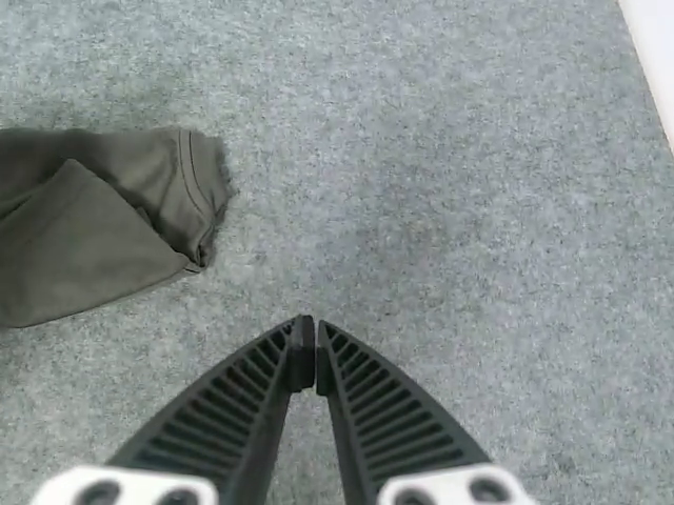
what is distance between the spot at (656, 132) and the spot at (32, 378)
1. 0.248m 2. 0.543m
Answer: 2. 0.543m
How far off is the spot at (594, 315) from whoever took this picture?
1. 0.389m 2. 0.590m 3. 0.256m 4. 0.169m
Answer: 1. 0.389m
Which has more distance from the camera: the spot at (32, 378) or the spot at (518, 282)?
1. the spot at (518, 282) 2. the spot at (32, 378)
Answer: 1. the spot at (518, 282)
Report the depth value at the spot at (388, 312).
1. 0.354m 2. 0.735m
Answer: 1. 0.354m
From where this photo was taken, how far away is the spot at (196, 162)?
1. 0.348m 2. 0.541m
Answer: 1. 0.348m
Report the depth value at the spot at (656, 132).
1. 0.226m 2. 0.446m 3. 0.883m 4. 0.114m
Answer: 2. 0.446m
